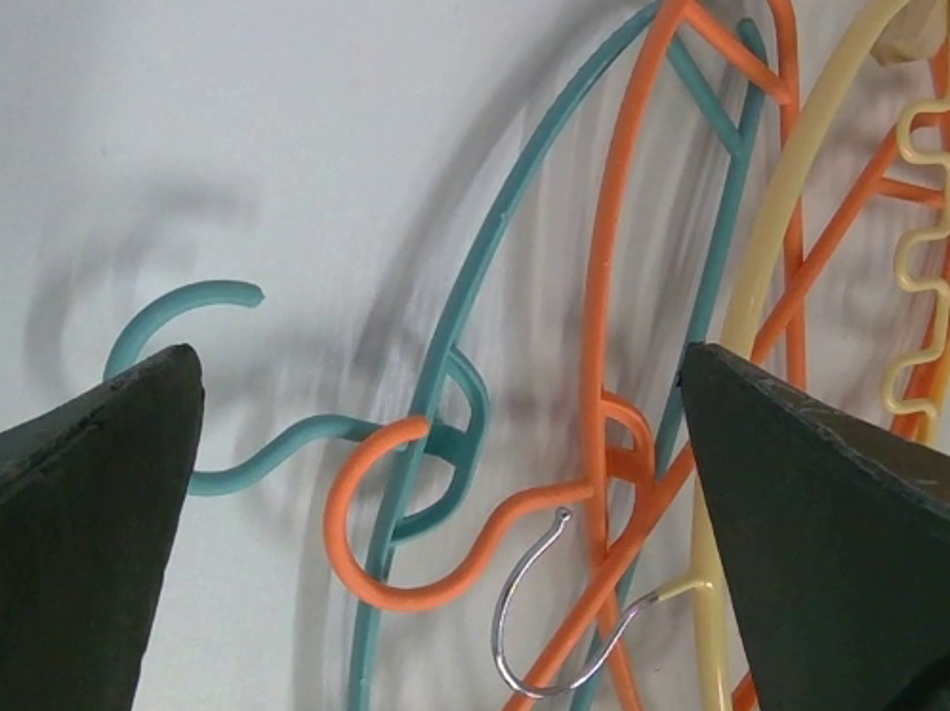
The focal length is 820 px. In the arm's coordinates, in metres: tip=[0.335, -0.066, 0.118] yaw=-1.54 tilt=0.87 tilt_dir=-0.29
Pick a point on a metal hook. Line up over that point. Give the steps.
Metal hook: at (516, 683)
Going straight down, the gripper lands at: (321, 299)
Error right in the picture ≈ 0.059 m
Error up in the picture ≈ -0.128 m
Picture right, in the arm's axes = (cos(yaw), sin(yaw)) = (cos(-1.54), sin(-1.54)) = (0.031, -1.000)
Picture up, in the arm's axes = (-sin(yaw), cos(yaw)) = (1.000, 0.031)
Move = error right × picture right + error up × picture up = 0.059 × (0.031, -1.000) + (-0.128) × (1.000, 0.031) = (-0.126, -0.063) m
New position = tip + move = (0.335, -0.066) + (-0.126, -0.063) = (0.209, -0.129) m
Length of the move = √((-0.126)² + (-0.063)²) = 0.141 m
Already lined up (within 0.02 m)? 0.141 ≥ 0.02, so no
